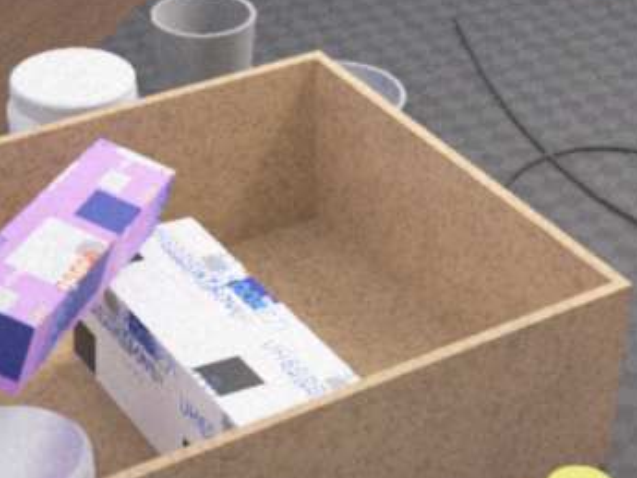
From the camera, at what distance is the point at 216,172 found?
3.433 ft

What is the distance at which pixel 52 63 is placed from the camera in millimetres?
1034

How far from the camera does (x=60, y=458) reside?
0.852 metres

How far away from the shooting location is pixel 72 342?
97.2cm

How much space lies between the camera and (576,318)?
32.59 inches

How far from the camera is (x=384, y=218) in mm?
1029

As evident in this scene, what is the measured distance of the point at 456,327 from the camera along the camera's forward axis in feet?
3.251

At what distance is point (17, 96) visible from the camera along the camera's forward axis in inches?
39.53

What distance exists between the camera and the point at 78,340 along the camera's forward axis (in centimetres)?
96.4
